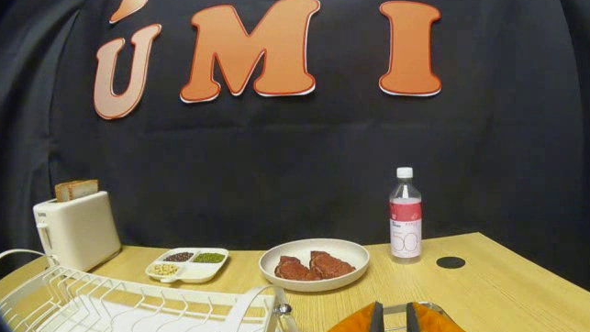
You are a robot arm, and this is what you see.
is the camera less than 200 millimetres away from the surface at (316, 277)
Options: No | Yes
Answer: No
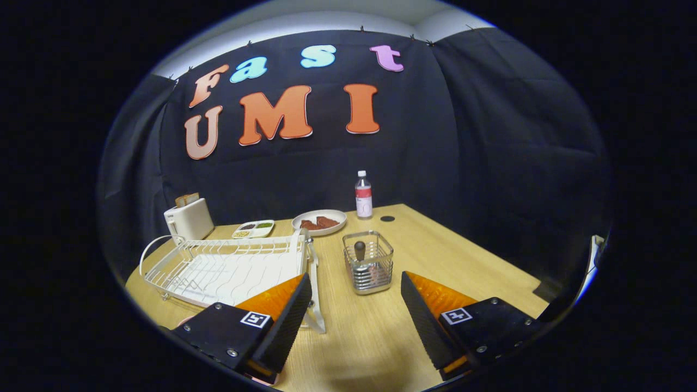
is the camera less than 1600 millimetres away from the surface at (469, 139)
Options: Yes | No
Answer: Yes
